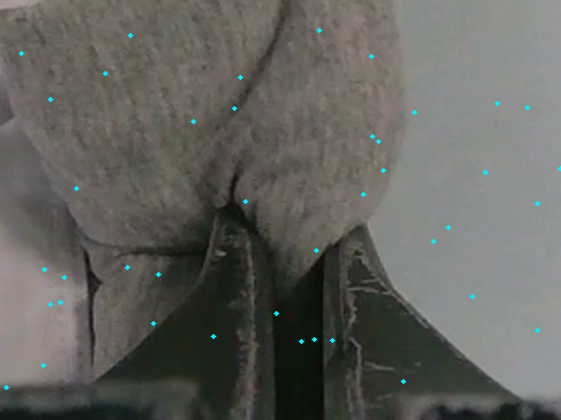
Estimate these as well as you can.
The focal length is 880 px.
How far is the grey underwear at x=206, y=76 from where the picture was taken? about 5.2 inches
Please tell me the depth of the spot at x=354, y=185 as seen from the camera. about 5.1 inches
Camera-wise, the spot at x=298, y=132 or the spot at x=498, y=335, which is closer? the spot at x=298, y=132
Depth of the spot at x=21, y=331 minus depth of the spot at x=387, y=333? about 2.2 inches
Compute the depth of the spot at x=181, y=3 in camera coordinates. about 5.2 inches
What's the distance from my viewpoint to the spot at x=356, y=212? about 5.1 inches
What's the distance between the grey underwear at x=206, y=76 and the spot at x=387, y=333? about 2.2 inches
